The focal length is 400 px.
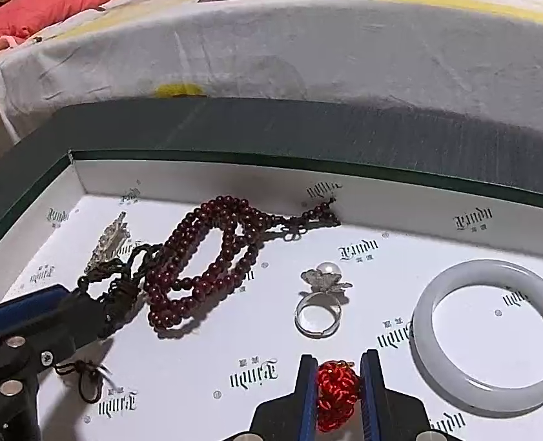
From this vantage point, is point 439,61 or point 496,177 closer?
point 496,177

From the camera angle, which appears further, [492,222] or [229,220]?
[229,220]

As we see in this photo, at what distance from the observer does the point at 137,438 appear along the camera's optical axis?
126 mm

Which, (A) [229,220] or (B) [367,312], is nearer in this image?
(B) [367,312]

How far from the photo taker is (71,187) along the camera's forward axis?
0.25m

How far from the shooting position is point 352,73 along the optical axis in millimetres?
348

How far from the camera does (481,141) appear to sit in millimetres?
277

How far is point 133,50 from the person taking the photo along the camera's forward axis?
46.0 centimetres

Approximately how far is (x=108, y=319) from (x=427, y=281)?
5.30 inches

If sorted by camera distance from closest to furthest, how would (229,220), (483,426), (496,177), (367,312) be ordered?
1. (483,426)
2. (367,312)
3. (229,220)
4. (496,177)

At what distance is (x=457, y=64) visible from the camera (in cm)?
30.0

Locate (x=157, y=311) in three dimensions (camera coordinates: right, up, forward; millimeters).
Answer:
(-50, -38, 164)

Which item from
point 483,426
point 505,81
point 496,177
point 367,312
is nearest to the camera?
point 483,426

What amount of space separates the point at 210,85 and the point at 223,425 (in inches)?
14.63

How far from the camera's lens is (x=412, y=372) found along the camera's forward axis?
0.13 meters

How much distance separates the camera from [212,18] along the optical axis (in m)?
0.40

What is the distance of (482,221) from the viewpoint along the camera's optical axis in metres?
0.16

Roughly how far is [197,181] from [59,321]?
109 mm

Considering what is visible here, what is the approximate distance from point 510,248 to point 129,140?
32.1cm

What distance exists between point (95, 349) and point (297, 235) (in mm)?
110

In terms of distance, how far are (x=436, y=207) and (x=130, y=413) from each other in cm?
15.6

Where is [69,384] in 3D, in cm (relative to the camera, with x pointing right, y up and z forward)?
(-9.3, -6.7, 14.8)

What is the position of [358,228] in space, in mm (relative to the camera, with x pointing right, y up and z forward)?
(41, -4, 188)
